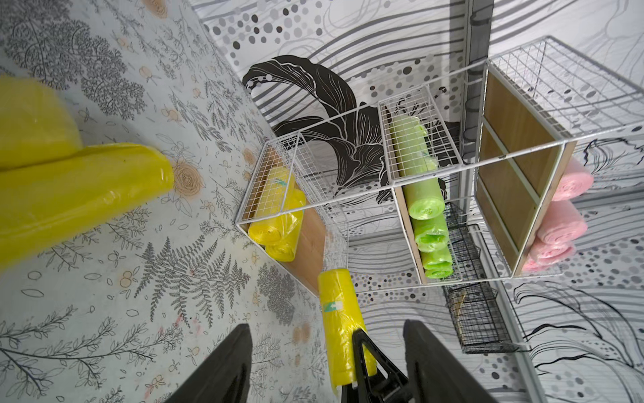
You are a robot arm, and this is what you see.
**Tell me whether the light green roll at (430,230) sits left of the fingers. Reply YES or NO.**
NO.

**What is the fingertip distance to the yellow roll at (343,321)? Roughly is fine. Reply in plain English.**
The gap from the gripper tips to the yellow roll at (343,321) is around 0.23 m.

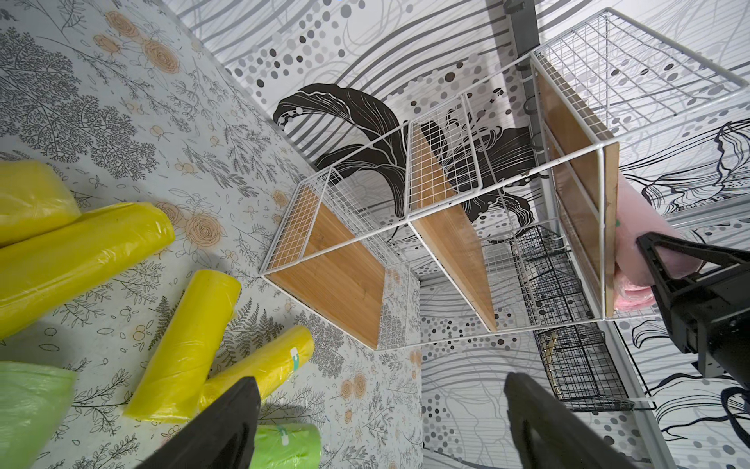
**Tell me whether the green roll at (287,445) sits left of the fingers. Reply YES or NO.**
YES.

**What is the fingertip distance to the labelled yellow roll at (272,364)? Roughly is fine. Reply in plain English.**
The gap from the gripper tips to the labelled yellow roll at (272,364) is around 0.27 m.

